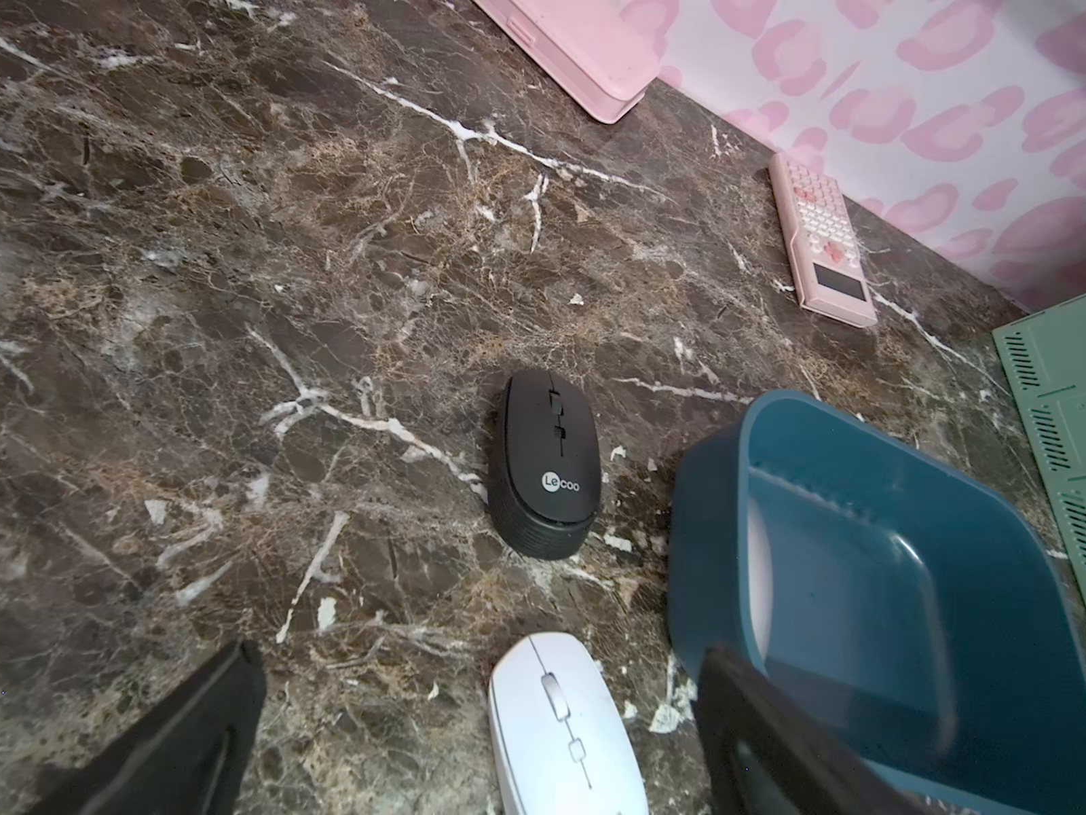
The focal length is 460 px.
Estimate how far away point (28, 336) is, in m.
0.199
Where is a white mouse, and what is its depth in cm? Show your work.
Position in the image: (565, 759)
Edge pixels: (492, 739), (621, 719)
Size in the image = sqrt((621 - 492)^2 + (739 - 719)^2) = 131 px
Real size: about 5.8 cm
Depth = focal length * real size / size in the image = 460 * 5.8 / 131 = 20.4 cm
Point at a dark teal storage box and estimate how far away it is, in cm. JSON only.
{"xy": [922, 649], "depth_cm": 30.3}
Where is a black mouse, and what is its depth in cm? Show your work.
Position in the image: (542, 485)
Edge pixels: (540, 558), (549, 372)
Size in the image = sqrt((549 - 540)^2 + (558 - 372)^2) = 186 px
Real size: about 9.5 cm
Depth = focal length * real size / size in the image = 460 * 9.5 / 186 = 23.5 cm
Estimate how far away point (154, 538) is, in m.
0.189
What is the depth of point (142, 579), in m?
0.183
